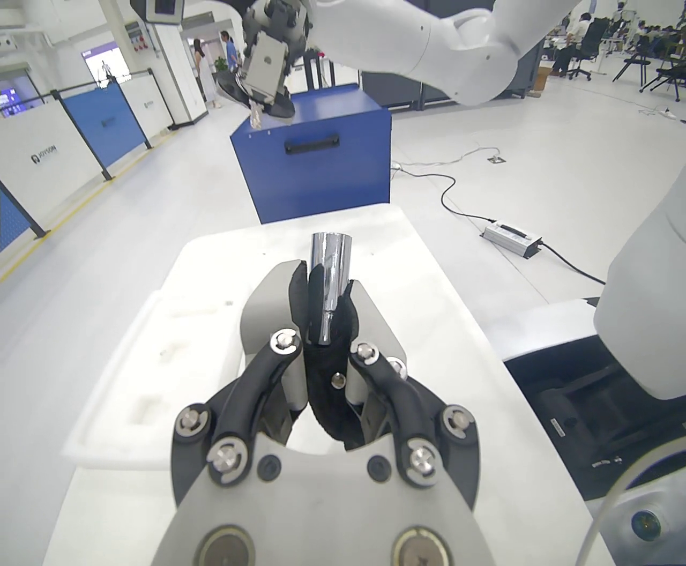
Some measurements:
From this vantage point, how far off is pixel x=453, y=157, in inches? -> 92.5
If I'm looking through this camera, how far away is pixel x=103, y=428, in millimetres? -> 316
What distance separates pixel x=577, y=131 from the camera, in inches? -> 96.5
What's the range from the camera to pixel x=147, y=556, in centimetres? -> 23.9
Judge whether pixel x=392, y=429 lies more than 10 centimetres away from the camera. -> Nope
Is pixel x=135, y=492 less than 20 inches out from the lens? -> Yep
